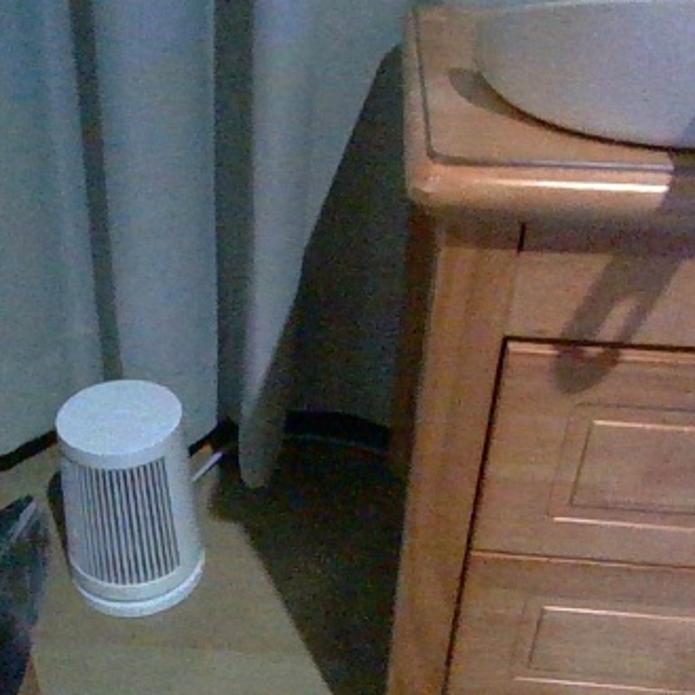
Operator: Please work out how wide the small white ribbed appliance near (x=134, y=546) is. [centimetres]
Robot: 11.5 cm
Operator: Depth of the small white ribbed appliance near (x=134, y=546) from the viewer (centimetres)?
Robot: 76.6 cm
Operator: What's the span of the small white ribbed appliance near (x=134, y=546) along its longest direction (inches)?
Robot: 8.6 in
